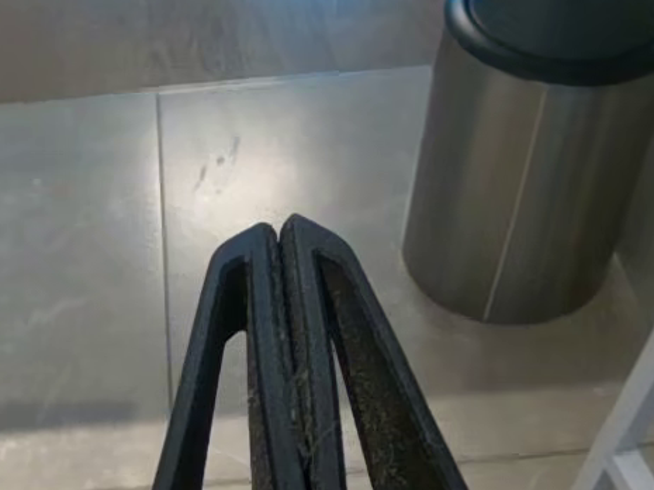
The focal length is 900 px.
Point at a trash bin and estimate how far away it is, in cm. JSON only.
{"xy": [563, 35], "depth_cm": 76.1}
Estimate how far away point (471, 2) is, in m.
0.801
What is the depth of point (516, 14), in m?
0.784
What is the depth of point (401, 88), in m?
1.192
